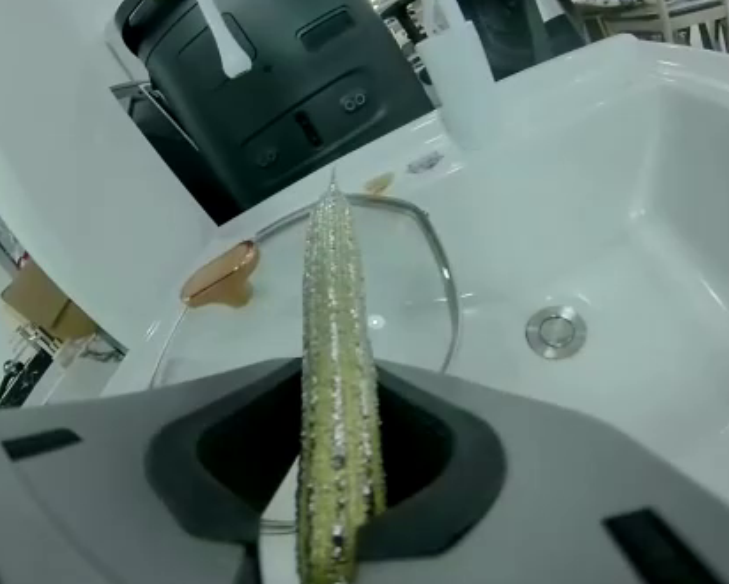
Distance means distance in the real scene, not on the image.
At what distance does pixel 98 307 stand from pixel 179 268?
17.7 cm

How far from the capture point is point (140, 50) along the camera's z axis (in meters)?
0.320

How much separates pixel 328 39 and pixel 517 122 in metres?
0.434

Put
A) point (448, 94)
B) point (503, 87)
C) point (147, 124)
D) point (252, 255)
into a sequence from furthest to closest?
point (147, 124) > point (503, 87) > point (448, 94) > point (252, 255)

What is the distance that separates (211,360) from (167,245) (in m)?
0.284

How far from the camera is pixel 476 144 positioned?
227 millimetres

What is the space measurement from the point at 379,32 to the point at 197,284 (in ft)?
1.971

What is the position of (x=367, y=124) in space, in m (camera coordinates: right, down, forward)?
(0.013, -0.361, 0.506)

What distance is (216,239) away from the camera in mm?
419

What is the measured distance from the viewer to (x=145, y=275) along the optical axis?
0.359m

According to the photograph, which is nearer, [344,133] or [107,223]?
[107,223]

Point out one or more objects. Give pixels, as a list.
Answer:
- glass pot lid (234, 322)
- sponge (335, 365)

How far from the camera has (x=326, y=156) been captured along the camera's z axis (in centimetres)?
53.8

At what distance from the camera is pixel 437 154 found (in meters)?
0.259

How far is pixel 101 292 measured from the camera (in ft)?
1.075

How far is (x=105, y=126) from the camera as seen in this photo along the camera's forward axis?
269mm

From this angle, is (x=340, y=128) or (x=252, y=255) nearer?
(x=252, y=255)

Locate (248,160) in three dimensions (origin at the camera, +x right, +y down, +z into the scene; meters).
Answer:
(-0.269, -0.300, 0.527)
